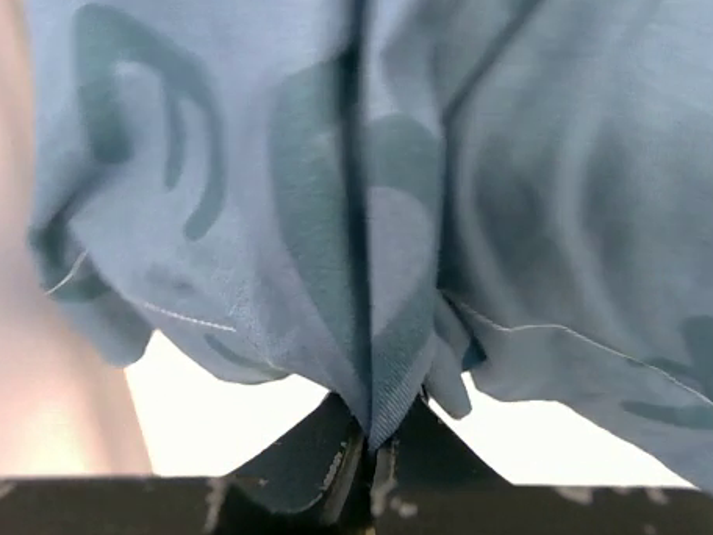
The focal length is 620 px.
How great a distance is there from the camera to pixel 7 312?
13.15 inches

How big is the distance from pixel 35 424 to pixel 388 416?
29.7 centimetres

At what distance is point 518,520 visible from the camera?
3.1cm

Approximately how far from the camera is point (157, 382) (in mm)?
360

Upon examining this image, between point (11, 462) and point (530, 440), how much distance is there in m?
0.260

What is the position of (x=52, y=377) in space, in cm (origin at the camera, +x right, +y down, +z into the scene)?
(-16.8, 6.1, 35.0)

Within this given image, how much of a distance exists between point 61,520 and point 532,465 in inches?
12.03

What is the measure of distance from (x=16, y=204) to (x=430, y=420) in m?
0.333

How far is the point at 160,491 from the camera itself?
3.4 centimetres

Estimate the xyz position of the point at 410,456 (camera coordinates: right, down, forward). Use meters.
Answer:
(0.007, 0.026, 0.083)

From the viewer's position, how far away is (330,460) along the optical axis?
0.083m

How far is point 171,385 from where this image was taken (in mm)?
358

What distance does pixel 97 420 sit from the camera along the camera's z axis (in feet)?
1.198

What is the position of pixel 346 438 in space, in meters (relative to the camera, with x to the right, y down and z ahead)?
(-0.001, 0.026, 0.092)

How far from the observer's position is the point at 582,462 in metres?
0.300

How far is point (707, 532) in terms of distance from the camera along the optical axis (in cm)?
3.0
